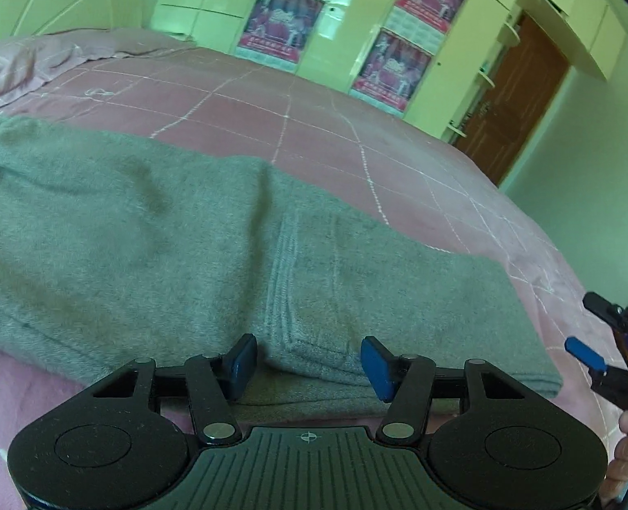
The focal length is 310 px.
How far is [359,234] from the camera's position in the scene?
264mm

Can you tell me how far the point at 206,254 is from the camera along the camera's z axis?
188 mm

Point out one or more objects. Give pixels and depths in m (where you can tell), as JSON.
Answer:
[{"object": "pink bed", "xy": [293, 110], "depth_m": 0.588}, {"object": "pink pillow", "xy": [19, 65]}, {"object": "brown door", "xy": [509, 105], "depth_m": 2.103}]

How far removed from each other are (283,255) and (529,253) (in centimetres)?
64.3

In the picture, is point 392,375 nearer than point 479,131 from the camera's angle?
Yes

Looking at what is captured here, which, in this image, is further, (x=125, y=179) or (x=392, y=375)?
(x=125, y=179)

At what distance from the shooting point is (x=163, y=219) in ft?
0.65

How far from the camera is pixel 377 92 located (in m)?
1.72

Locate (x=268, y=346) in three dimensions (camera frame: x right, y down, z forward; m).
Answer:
(-0.023, 0.047, 0.150)

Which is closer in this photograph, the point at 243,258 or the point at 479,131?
the point at 243,258

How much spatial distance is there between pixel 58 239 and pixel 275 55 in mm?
1822

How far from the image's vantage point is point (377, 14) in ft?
4.51

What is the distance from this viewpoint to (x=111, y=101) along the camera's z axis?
34.7 centimetres

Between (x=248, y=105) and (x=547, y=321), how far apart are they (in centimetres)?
61.4

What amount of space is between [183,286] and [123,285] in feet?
0.12

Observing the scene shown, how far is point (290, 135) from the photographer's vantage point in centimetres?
46.4

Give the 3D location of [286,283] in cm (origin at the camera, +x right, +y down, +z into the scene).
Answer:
(-1.7, 1.7, 18.6)

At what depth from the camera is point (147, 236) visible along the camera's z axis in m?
0.18
